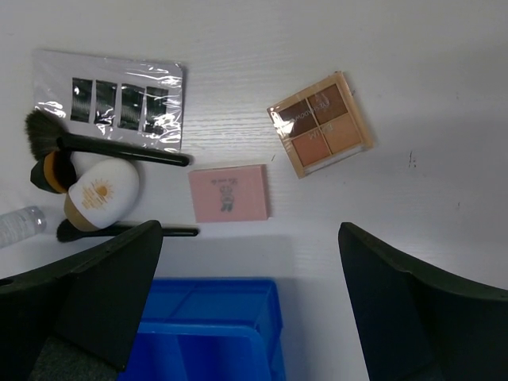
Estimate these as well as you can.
[request] I need to know whether the blue tray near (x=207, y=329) is less than 11 centimetres from the hand's fingertips.
[A] No
[B] Yes
[reply] A
[request] I need to know whether the long black brush near (x=48, y=135) is less than 40 centimetres from the hand's fingertips.
[A] No
[B] Yes
[reply] B
[request] I need to know whether the pink square is less than 30 centimetres from the hand's fingertips.
[A] Yes
[B] No
[reply] A
